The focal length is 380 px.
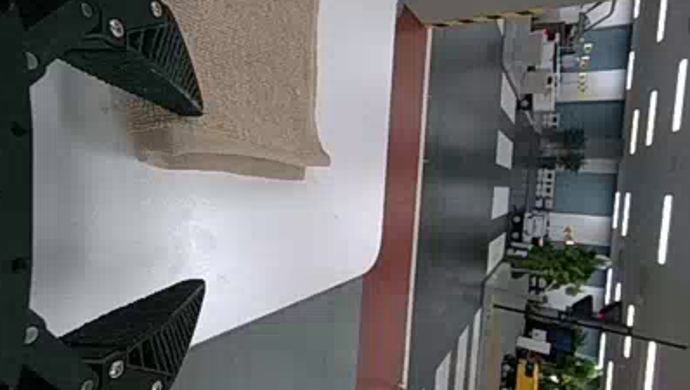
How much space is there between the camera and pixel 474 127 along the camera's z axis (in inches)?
184.32

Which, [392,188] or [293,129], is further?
[392,188]

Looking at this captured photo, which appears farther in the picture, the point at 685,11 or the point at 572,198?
the point at 572,198

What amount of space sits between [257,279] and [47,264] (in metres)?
0.137

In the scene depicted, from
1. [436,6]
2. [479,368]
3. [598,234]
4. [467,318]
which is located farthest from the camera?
[598,234]

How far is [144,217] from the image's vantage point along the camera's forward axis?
211mm

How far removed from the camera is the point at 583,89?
39.827ft

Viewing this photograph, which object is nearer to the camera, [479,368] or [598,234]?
[479,368]

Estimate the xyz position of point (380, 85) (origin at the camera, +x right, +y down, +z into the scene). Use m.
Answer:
(0.040, -0.124, 0.428)

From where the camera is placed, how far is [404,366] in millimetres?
3133

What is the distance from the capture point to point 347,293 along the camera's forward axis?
79.69 inches

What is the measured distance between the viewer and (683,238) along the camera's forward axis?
5803 mm

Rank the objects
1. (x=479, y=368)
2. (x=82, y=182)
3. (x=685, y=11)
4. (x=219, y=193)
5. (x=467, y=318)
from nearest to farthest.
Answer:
(x=82, y=182) → (x=219, y=193) → (x=467, y=318) → (x=479, y=368) → (x=685, y=11)

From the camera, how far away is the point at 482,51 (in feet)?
15.568

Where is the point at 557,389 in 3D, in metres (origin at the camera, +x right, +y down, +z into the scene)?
(5.662, 5.183, 9.903)

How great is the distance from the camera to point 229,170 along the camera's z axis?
0.826ft

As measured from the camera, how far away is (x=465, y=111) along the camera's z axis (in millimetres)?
4227

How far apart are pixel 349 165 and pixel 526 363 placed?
930.0cm

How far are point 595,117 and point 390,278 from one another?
1256.5 centimetres

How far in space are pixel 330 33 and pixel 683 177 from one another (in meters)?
8.053

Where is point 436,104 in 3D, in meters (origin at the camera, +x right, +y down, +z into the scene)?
(0.806, -0.800, 3.332)

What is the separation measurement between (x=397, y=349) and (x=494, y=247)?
4355mm

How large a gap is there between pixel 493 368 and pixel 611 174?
871.7 centimetres
